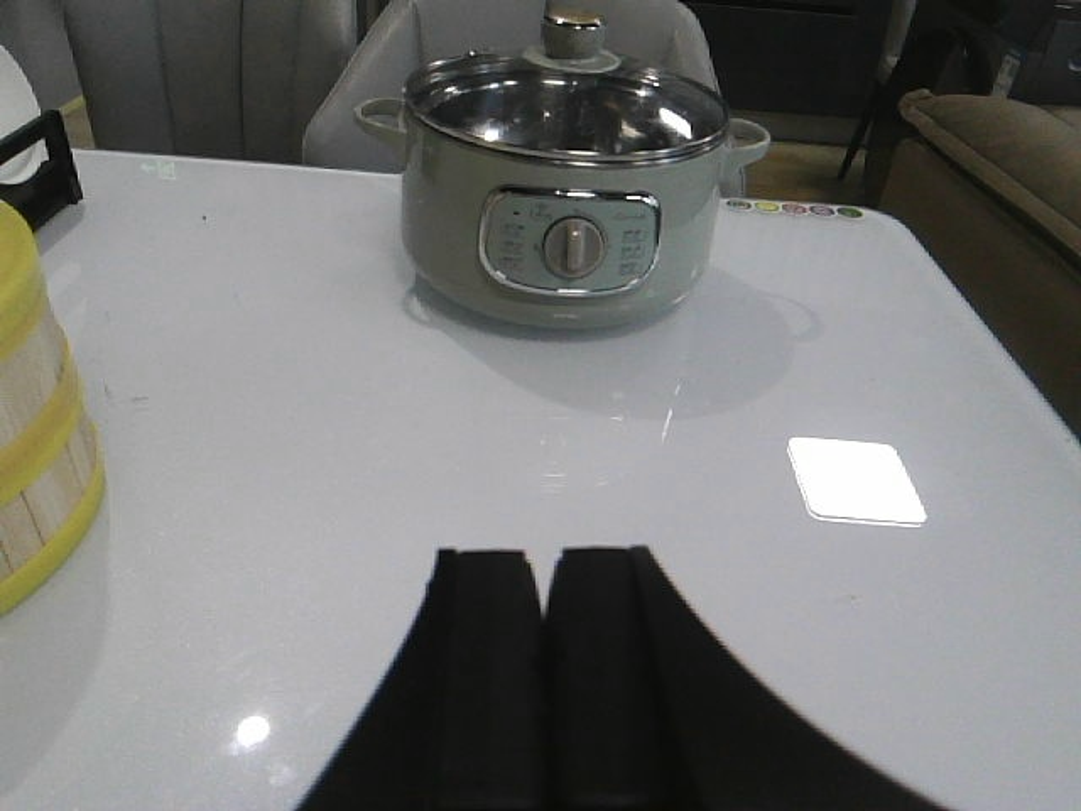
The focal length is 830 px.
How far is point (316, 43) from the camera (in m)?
1.301
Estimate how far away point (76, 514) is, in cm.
41.6
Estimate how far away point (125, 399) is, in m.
0.518
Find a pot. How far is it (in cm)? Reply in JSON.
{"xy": [568, 164], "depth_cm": 52.1}
